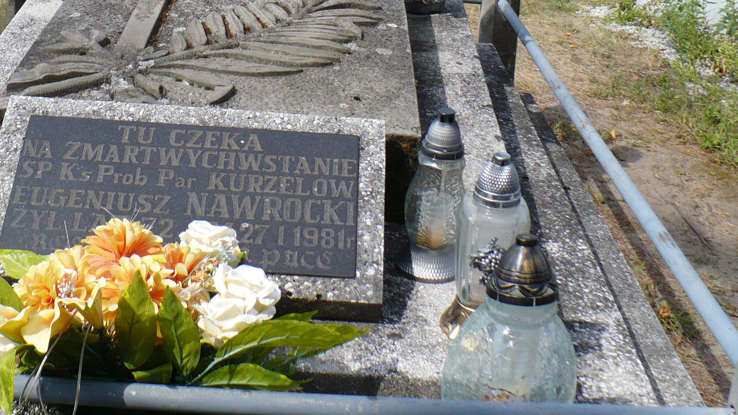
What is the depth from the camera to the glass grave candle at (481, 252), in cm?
194.7
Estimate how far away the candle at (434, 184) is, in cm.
203.6
